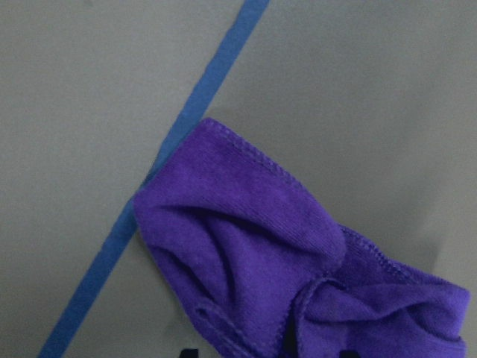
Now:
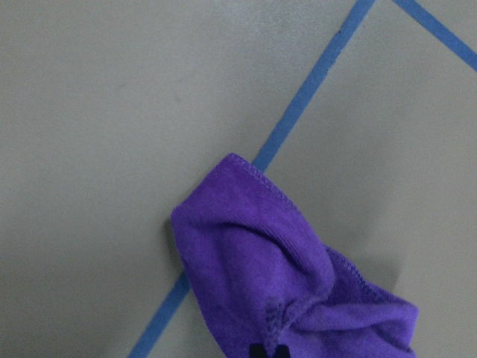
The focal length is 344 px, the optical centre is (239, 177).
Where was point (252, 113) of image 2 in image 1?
[193, 18]
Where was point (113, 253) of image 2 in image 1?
[19, 210]
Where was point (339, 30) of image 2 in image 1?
out of view
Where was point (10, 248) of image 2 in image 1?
out of view
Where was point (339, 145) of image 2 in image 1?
[313, 60]
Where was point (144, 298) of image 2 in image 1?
[66, 267]
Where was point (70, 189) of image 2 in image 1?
out of view
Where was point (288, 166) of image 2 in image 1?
[246, 90]
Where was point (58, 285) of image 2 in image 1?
out of view
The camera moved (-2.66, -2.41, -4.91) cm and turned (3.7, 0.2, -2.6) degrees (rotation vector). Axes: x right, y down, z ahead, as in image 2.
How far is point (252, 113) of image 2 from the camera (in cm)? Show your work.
Match in image 1: (193, 18)
Lens distortion: small
Without the rotation = (193, 18) rotated by (-3.7, -0.2, 2.6) degrees = (200, 42)
Parallax in y = 42 − 113 = -71 px
Pixels from centre = 42 − 177 = -135 px
Depth = (focal length × move down − pixels from centre × move ahead) / parallax = (344 × (-2.41) − (-135) × (-4.91)) / (-71) = (-829.04 − 662.85) / (-71) = -1491.89 / (-71) = 21.0 cm
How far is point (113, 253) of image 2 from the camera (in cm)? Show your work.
Match in image 1: (19, 210)
Lens distortion: small
Without the rotation = (19, 210) rotated by (-3.7, -0.2, 2.6) degrees = (14, 222)
Parallax in x = 14 − 113 = -99 px
Pixels from centre = 14 − 239 = -225 px
Depth = (focal length × move right − pixels from centre × move ahead) / parallax = (344 × (-2.66) − (-225) × (-4.91)) / (-99) = (-915.04 − 1104.75) / (-99) = -2019.79 / (-99) = 20.4 cm
